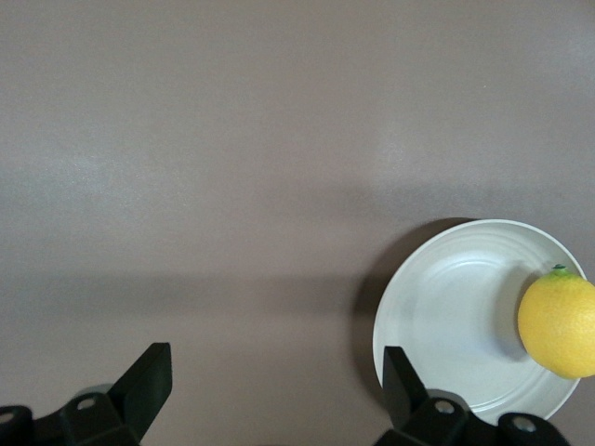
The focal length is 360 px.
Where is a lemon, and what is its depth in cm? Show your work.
Pixel: (559, 323)
Edges: (555, 268), (555, 373)
Span in pixels = 373 - 268 = 105 px
Actual span ≈ 8.5 cm
Depth = focal length × actual span / span in pixels = 360 × 8.5 / 105 = 29.1 cm
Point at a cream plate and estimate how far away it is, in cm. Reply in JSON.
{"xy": [456, 316], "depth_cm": 31.7}
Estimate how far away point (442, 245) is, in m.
0.30
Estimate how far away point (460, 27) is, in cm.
30.0
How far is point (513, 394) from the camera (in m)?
0.33
